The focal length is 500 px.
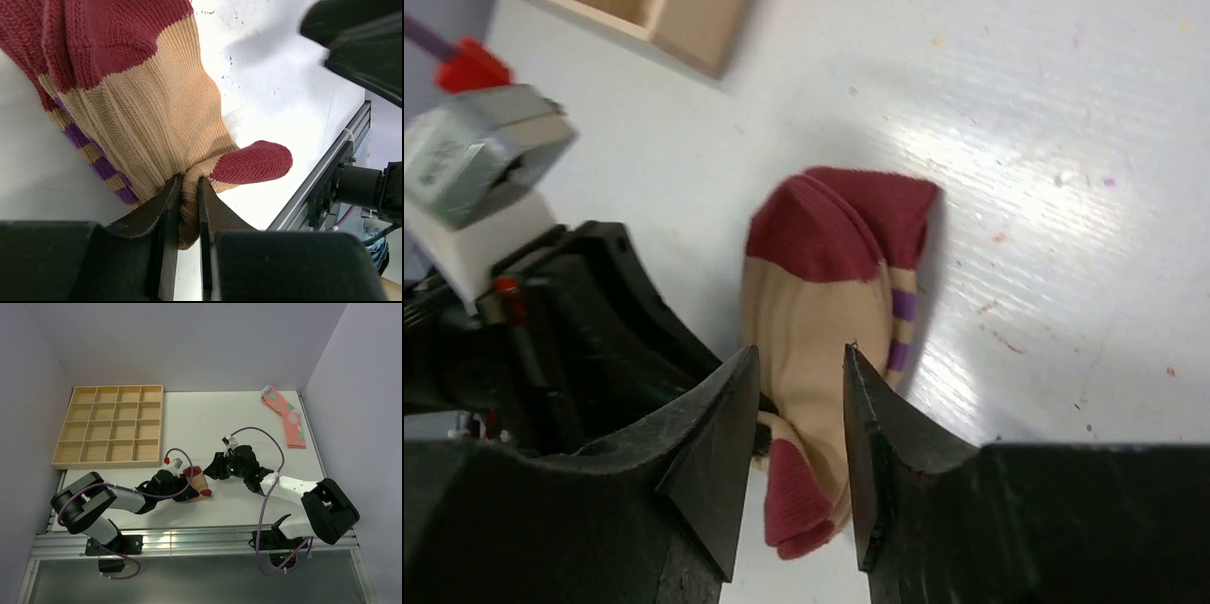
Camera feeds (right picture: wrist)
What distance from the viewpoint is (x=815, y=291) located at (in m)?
0.224

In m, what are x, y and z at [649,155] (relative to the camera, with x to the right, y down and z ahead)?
(-0.112, -0.097, 0.331)

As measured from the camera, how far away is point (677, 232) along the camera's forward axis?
0.309 meters

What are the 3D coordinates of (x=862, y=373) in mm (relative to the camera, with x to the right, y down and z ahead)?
(11, 18, 120)

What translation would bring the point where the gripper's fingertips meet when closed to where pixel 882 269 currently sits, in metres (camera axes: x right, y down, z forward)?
(0.031, -0.031, 0.051)

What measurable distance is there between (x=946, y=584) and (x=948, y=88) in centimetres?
20.0

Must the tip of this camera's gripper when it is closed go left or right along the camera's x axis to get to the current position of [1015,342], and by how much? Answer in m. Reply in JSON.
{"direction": "right", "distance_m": 0.080}

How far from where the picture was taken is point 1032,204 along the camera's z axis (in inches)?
7.22

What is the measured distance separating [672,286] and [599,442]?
237 millimetres

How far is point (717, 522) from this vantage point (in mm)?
99

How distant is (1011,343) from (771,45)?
0.662ft

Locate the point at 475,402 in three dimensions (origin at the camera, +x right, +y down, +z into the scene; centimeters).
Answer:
(-14.4, 4.4, 20.6)

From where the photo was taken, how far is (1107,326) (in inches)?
6.57

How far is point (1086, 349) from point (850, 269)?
92 mm

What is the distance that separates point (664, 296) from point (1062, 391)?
233 millimetres

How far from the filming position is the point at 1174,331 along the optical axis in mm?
156

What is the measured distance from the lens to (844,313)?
0.706 ft

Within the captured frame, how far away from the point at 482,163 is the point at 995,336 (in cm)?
18.5

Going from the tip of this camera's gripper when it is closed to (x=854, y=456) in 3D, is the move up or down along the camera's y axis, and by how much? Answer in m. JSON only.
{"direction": "down", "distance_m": 0.019}

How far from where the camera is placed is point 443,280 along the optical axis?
205mm

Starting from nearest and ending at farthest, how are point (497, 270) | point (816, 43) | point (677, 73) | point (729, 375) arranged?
1. point (729, 375)
2. point (497, 270)
3. point (816, 43)
4. point (677, 73)

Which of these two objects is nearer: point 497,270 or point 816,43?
point 497,270

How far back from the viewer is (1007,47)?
0.626ft

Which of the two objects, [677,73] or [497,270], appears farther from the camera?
[677,73]

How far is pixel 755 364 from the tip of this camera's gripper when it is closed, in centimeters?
1.3

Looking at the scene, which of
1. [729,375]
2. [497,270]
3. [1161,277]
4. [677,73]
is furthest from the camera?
[677,73]
